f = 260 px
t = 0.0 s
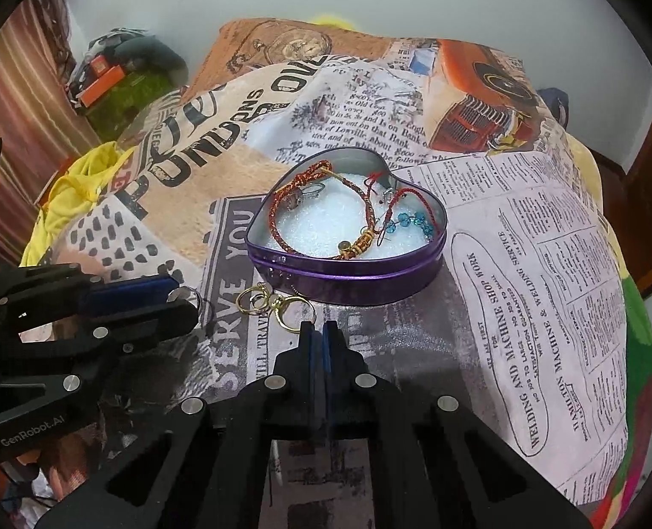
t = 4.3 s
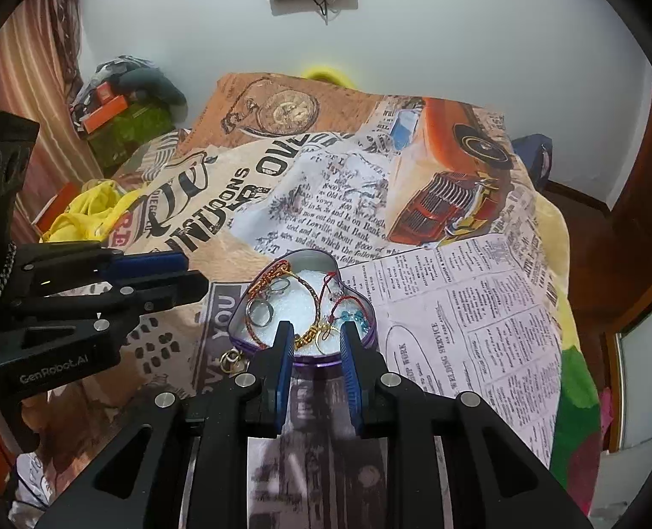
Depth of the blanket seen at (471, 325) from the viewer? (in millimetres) approx. 185 mm
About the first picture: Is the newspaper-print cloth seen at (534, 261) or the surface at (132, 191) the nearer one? the newspaper-print cloth seen at (534, 261)
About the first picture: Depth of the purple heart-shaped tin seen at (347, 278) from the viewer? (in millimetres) approx. 117 mm
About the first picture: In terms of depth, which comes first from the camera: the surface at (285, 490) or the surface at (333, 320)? the surface at (285, 490)
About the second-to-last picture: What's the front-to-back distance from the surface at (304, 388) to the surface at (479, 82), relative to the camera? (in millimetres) approx. 271 mm
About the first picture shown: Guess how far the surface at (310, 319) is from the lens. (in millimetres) approx. 130 mm
